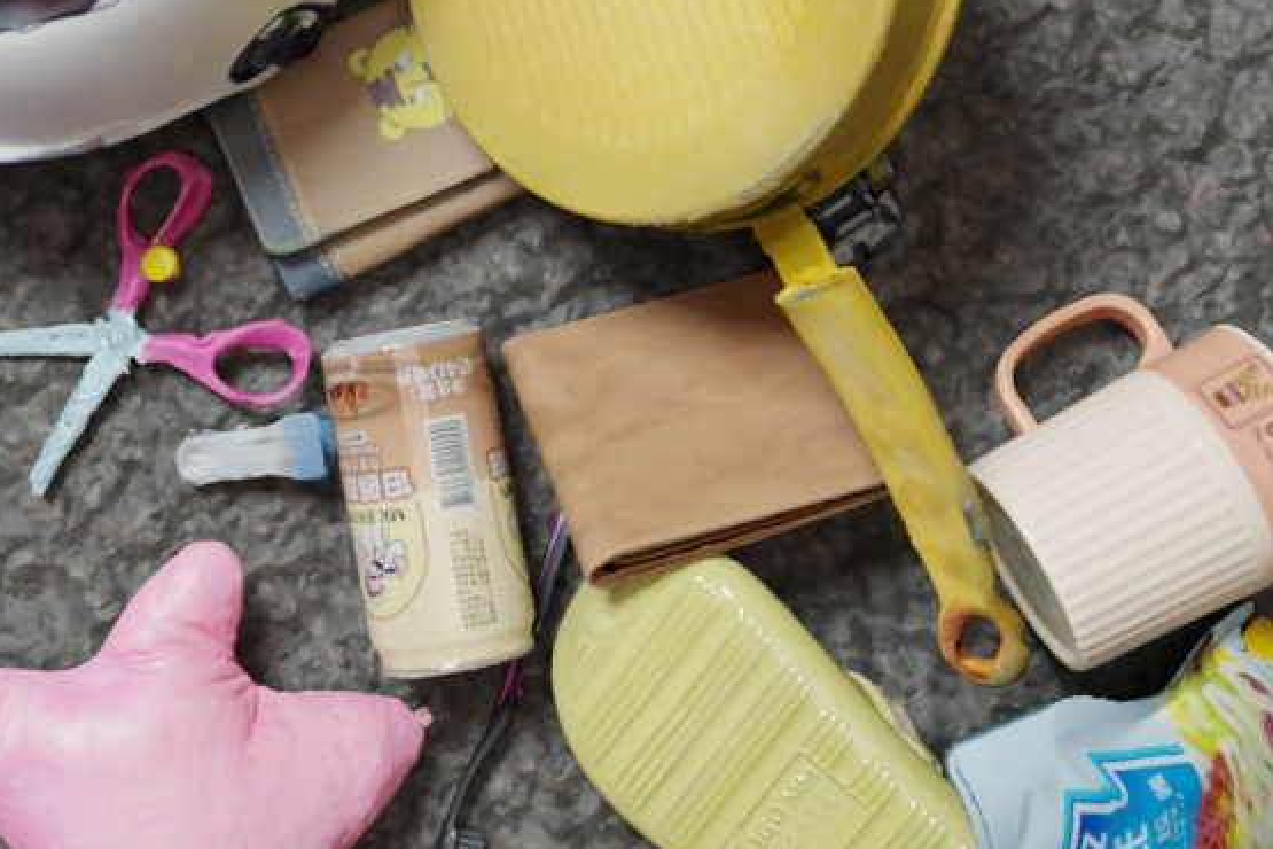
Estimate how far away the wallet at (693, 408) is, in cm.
73.2
